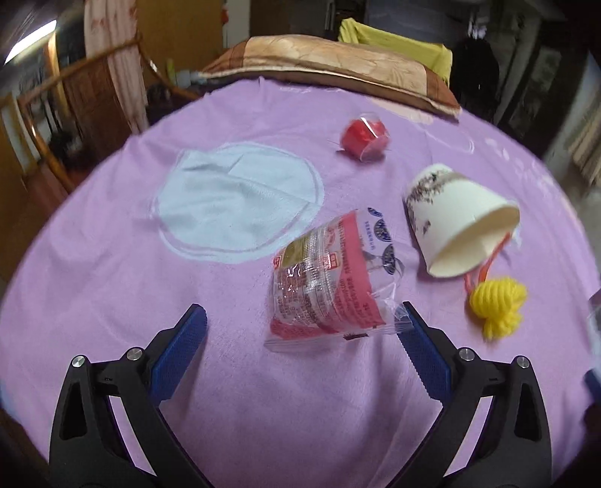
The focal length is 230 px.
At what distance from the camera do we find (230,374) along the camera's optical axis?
0.105m

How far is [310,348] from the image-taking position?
119 millimetres

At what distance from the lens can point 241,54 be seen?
35.8cm

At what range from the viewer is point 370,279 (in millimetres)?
82

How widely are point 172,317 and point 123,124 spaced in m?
0.882

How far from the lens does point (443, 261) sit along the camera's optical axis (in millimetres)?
141

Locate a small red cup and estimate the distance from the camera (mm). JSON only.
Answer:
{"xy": [364, 136], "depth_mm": 208}

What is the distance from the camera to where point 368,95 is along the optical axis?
39.7 cm

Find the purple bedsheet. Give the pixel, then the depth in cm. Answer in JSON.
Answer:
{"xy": [112, 285], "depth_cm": 12.2}

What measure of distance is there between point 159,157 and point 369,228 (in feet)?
0.768

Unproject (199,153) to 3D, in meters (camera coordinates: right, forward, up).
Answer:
(-0.105, 0.209, 0.089)

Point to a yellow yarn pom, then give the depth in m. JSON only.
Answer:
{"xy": [495, 304], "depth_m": 0.113}

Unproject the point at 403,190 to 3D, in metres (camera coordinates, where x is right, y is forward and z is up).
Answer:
(0.100, 0.208, 0.049)

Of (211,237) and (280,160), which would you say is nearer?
(211,237)

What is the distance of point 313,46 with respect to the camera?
361 millimetres

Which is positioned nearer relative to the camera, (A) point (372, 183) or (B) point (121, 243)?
(B) point (121, 243)

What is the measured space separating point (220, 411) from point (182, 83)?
207.6 cm

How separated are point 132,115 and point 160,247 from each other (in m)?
1.696

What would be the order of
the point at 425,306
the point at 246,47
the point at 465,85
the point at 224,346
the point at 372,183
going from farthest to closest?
the point at 465,85 > the point at 246,47 > the point at 372,183 > the point at 425,306 > the point at 224,346

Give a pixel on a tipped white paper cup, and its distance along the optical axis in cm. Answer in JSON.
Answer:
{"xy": [456, 220], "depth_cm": 12.6}

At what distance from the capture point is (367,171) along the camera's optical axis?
220mm
